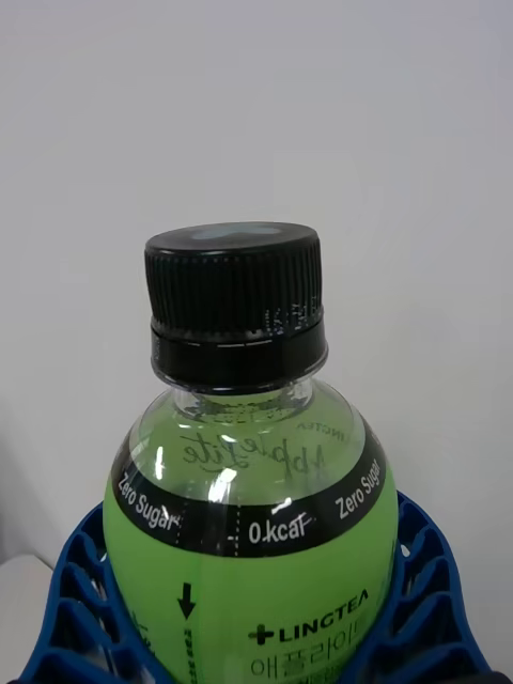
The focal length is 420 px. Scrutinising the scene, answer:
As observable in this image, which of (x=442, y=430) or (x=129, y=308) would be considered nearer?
(x=442, y=430)

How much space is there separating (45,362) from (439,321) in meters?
0.34

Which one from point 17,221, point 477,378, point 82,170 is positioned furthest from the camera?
point 17,221

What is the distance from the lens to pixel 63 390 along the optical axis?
1.288ft

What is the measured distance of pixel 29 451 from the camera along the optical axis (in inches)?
18.48

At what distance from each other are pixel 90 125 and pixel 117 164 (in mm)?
34

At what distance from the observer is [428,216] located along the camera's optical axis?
0.21m

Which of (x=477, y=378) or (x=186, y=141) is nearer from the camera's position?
(x=477, y=378)

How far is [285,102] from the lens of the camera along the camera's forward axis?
230 millimetres

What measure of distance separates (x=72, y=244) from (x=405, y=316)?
258 millimetres

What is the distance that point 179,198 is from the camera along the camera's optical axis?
0.27 metres

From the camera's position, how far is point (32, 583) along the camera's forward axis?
2.110 ft

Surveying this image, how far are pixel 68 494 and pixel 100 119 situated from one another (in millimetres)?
382

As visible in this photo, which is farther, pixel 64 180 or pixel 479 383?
pixel 64 180

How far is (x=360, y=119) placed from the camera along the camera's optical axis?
21.4 centimetres

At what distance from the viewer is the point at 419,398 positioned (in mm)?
226

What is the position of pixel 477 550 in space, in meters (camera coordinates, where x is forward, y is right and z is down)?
(0.224, 0.121, 0.111)

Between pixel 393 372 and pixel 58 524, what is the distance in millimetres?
455

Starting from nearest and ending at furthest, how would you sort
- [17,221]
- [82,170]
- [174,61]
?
[174,61] → [82,170] → [17,221]

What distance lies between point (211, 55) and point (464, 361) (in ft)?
0.73

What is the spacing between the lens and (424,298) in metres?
0.21

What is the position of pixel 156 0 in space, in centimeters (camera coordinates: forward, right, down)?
(24.6, -5.7, -20.4)

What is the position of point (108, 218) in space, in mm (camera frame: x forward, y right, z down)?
(305, -105, -92)
